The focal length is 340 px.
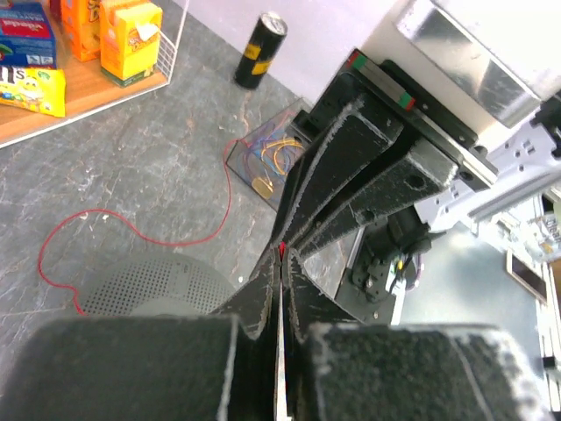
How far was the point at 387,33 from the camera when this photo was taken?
4.96 inches

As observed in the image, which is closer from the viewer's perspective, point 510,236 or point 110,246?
point 110,246

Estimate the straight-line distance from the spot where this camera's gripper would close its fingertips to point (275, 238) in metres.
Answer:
0.05

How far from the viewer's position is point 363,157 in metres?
0.14

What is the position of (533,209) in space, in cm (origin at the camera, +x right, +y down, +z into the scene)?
(77.1, -0.7, 105.9)

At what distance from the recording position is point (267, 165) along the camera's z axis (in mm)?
630

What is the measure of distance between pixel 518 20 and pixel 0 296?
1.577ft

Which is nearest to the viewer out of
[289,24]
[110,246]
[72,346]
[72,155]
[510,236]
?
[72,346]

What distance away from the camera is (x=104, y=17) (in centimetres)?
47.6

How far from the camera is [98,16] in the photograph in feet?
1.64

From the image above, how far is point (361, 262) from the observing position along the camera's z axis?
2.044 feet

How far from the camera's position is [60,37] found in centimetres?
49.9

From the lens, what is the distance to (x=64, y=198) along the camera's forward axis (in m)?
0.45

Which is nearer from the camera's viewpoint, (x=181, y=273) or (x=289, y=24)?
(x=181, y=273)

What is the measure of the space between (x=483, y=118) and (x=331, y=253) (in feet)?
1.62

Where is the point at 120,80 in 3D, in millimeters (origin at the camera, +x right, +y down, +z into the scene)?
(-264, -209, 543)

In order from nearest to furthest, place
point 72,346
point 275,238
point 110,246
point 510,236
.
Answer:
point 72,346
point 275,238
point 110,246
point 510,236

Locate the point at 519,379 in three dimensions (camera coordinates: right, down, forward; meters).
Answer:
(0.021, 0.015, 0.030)

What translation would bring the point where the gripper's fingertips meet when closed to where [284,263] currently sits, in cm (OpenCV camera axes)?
(0.2, 0.0, -2.4)

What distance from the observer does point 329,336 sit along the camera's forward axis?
0.03 metres

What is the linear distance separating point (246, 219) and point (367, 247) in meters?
0.24

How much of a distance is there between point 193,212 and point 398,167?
429mm

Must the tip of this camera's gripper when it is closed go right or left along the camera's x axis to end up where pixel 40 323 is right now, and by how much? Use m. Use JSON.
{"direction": "left", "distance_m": 0.265}

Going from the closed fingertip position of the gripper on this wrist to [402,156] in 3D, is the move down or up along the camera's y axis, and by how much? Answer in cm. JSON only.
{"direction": "up", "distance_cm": 4.1}

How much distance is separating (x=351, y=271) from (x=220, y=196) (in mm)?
263

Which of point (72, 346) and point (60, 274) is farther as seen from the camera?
point (60, 274)

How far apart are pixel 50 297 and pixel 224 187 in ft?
0.94
